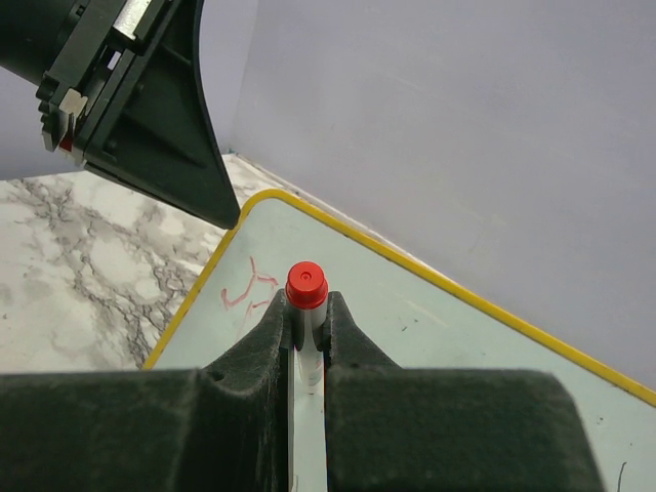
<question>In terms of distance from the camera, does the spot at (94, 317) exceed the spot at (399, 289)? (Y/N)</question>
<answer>Y</answer>
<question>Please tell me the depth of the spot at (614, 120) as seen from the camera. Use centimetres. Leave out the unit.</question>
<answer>48.3</answer>
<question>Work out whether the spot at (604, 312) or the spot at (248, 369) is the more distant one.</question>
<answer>spot at (604, 312)</answer>
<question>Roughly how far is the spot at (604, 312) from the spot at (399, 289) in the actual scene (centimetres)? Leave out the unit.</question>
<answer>48.6</answer>
